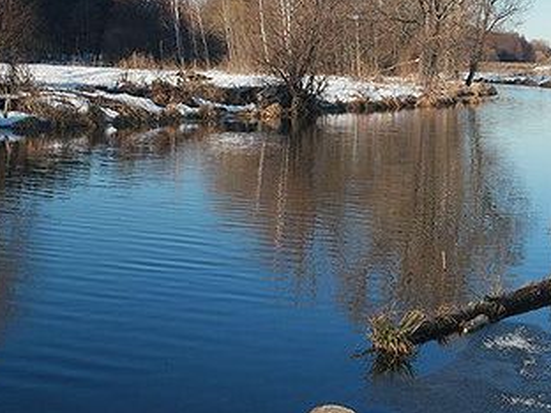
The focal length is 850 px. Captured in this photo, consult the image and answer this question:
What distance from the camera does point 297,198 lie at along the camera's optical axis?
17.6 meters

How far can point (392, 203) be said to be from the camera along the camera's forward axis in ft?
56.4

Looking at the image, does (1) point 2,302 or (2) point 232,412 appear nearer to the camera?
(2) point 232,412

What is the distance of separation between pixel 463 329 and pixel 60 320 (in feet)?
14.4

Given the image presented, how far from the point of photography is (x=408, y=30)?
52.2m

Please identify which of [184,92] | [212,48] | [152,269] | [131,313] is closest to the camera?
[131,313]

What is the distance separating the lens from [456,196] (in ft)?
60.5

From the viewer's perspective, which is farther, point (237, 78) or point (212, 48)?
point (212, 48)

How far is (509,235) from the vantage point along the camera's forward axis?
14.4 m

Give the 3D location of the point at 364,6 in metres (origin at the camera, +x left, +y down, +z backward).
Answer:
(-5.34, -11.95, -50.61)

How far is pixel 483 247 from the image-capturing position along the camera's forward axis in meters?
13.4

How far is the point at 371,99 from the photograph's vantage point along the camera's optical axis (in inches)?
1770

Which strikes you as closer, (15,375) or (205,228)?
(15,375)

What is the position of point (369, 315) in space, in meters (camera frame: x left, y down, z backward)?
(-1.11, 1.27, -9.90)

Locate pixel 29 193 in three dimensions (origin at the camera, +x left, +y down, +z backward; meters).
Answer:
(4.90, -0.26, -17.43)

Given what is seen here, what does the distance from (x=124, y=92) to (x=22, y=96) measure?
233 inches

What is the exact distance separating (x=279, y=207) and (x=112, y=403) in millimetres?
9505

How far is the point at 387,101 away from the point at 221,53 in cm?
3255

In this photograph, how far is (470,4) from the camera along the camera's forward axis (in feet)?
171

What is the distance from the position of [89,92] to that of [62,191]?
17182 mm

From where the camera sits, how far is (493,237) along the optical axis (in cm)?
1428

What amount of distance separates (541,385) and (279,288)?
155 inches

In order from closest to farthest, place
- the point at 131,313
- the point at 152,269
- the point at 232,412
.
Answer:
the point at 232,412 → the point at 131,313 → the point at 152,269
